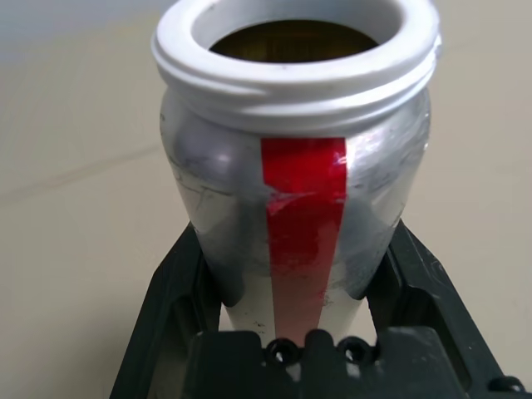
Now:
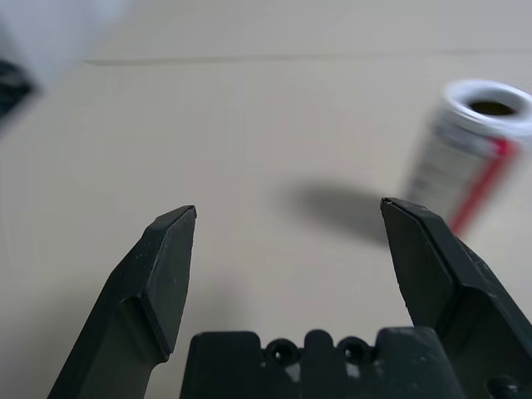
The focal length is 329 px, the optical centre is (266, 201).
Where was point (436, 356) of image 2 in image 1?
on the gripper
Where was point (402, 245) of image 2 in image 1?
on the gripper
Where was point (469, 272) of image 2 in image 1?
on the gripper
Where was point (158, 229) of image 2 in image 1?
on the gripper
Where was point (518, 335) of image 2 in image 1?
on the gripper
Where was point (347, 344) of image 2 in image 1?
on the gripper
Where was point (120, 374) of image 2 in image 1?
on the gripper
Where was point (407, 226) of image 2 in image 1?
on the gripper
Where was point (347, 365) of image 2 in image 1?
on the gripper
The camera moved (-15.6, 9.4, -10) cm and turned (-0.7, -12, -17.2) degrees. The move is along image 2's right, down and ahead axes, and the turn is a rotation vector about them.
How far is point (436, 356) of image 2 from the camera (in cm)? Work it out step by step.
In image 1: it moves with the camera, so can't triangulate
Depth ≈ 6.0 cm
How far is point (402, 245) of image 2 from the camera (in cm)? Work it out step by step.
In image 1: it moves with the camera, so can't triangulate
Depth ≈ 10.9 cm
